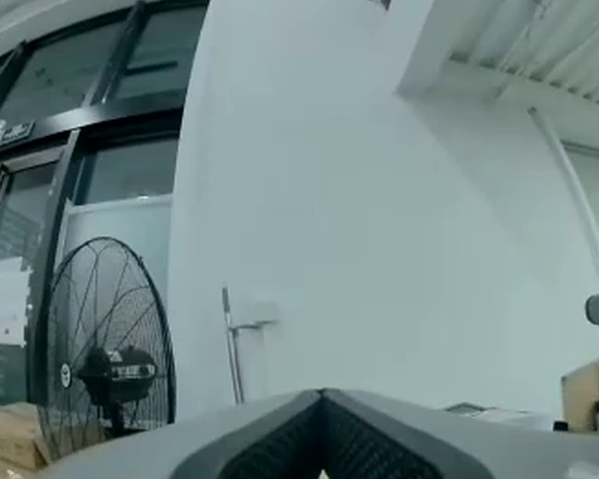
The 3D distance between point [522, 327] and point [320, 287] comes to 966mm.
Measured point to point, point [333, 2] and point [225, 241] are 2101mm apart.
Point [272, 222] lies at a distance from point [166, 74] of about 1917mm.
